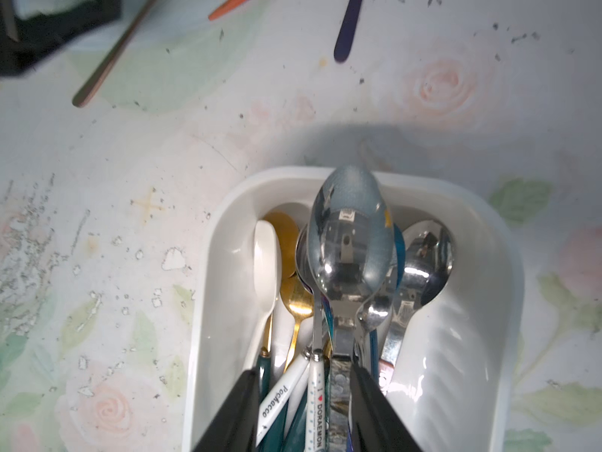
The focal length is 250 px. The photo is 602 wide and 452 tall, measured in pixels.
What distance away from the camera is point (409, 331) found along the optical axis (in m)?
0.191

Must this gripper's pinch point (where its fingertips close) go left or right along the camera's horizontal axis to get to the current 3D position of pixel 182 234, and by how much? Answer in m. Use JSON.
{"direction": "left", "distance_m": 0.099}

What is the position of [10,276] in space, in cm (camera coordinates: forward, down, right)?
(23.1, 4.4, -27.6)

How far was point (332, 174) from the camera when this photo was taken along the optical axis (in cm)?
13.1

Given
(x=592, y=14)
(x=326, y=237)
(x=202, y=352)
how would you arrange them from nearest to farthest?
(x=326, y=237) < (x=202, y=352) < (x=592, y=14)

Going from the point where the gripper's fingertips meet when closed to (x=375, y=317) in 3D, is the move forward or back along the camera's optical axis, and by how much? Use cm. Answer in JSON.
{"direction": "forward", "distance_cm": 5.8}

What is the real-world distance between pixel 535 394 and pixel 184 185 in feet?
0.995

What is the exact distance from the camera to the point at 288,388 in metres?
0.184

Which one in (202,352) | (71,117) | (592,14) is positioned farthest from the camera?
(71,117)

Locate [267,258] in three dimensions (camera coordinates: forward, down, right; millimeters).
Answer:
(178, 22, -24)

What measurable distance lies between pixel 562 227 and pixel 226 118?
25.7cm

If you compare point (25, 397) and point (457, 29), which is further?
point (25, 397)

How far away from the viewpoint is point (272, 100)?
0.202 metres

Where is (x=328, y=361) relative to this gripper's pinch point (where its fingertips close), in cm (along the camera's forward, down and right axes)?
(7.5, 3.3, 2.0)

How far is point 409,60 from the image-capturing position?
0.623 feet

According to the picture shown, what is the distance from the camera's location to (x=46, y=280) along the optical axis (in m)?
0.227

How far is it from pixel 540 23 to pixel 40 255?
1.435ft

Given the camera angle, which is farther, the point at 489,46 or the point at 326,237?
the point at 489,46

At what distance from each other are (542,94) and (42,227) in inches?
16.46

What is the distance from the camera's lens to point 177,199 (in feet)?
0.697

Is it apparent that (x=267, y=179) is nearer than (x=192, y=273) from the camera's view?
Yes

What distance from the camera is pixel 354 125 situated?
0.195 m

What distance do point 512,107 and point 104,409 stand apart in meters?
0.402

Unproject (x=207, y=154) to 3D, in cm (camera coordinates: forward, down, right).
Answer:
(20.9, -5.5, -7.8)

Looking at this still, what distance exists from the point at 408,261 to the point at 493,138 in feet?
0.348

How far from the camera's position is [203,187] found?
0.210m

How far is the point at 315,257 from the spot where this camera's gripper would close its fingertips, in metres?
0.049
